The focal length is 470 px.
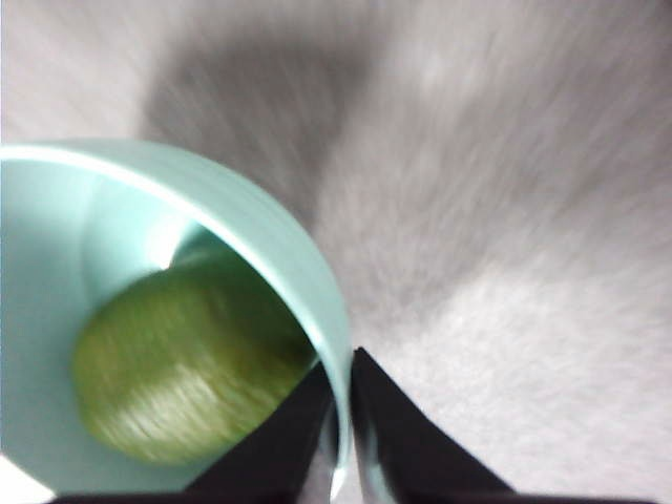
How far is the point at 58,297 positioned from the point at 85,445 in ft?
0.151

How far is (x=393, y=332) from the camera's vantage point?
17.4cm

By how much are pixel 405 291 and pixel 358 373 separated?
6.4 centimetres

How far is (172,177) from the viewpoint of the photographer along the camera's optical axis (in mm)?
94

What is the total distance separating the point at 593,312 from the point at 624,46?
0.263 feet

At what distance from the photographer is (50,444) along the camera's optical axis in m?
0.137

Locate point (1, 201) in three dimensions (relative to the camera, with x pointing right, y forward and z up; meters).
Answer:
(-0.088, 0.121, 0.013)

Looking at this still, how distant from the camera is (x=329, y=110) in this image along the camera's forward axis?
0.469ft

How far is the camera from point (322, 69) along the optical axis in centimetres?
13.8

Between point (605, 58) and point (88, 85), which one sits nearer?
point (605, 58)

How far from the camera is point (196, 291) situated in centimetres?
12.1

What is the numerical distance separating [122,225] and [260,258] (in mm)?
81

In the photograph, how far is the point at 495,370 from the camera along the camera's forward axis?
0.172m

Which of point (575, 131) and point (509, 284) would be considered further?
point (509, 284)

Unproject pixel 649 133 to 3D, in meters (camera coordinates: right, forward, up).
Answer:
(0.082, 0.128, 0.031)

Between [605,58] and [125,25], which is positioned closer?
[605,58]

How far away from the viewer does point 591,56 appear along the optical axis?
12.2cm
